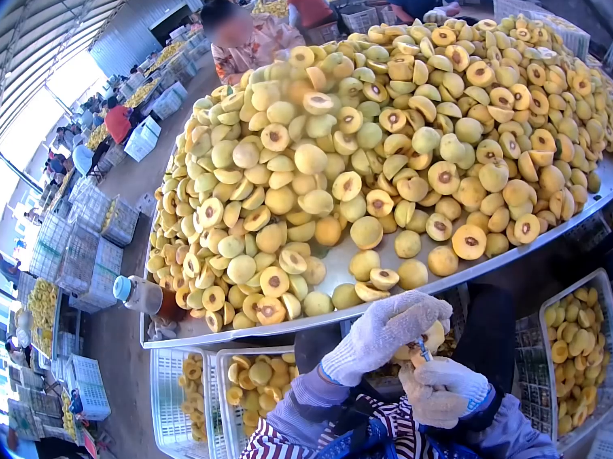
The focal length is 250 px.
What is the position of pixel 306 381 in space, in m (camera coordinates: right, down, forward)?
(-0.002, 0.190, 0.268)

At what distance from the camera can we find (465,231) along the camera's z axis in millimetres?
452

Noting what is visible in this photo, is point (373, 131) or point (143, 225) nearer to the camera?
point (373, 131)

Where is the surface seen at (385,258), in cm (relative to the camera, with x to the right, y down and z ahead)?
(18.1, 6.7, 54.9)

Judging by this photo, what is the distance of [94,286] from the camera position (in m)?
1.316

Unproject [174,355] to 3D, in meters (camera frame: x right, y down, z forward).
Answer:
(-0.616, 0.581, 0.929)

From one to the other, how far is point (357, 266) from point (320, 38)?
2.724 meters

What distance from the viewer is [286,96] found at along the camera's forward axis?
1.850 ft

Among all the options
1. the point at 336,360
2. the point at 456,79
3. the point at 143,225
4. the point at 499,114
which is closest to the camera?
the point at 336,360

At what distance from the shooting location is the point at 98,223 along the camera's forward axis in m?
1.592

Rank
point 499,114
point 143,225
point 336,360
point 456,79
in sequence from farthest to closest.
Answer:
point 143,225 → point 456,79 → point 499,114 → point 336,360

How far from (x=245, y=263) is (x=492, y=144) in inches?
24.54

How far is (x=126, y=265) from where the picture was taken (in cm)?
170.3

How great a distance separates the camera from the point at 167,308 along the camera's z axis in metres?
0.671

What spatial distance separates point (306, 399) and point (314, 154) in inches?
17.61

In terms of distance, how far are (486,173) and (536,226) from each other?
16.2 centimetres

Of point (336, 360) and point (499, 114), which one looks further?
point (499, 114)

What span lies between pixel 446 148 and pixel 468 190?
0.346ft

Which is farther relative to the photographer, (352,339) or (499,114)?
(499,114)

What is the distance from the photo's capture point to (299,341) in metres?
0.482

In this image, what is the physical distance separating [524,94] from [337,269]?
0.657 meters

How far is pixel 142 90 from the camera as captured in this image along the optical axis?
3.105m

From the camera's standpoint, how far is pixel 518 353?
0.559 m
